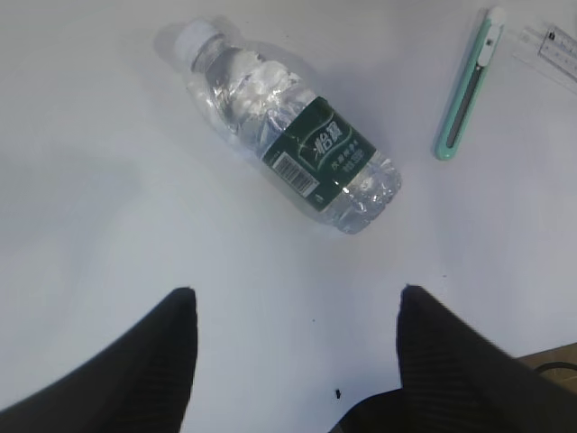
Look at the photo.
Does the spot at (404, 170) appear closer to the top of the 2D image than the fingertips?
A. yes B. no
A.
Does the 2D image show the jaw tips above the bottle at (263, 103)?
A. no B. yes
A.
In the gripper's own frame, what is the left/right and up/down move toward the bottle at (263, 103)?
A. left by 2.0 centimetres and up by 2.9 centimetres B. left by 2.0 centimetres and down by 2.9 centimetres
A.
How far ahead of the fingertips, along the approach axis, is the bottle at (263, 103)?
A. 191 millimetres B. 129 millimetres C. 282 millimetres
A.
